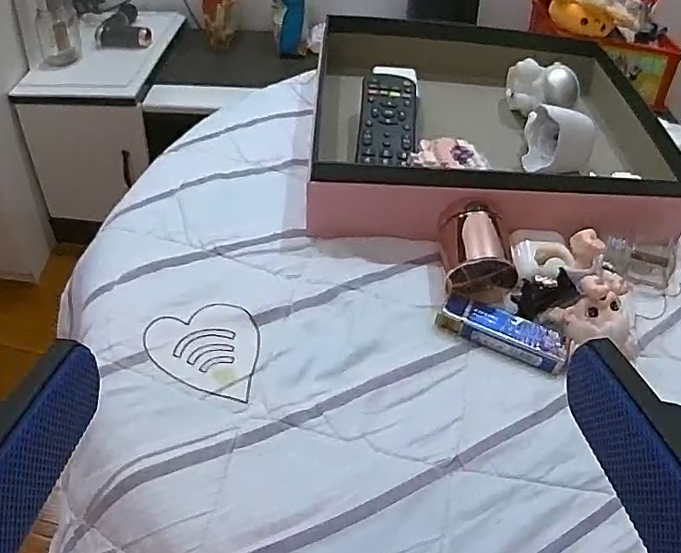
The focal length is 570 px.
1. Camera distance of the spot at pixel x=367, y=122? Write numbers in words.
Forty-one centimetres.
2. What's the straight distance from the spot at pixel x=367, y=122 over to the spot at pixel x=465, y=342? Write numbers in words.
Nineteen centimetres.
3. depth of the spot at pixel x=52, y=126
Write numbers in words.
One hundred four centimetres.
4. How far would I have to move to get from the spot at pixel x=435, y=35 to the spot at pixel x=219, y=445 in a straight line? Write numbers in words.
Forty-one centimetres.
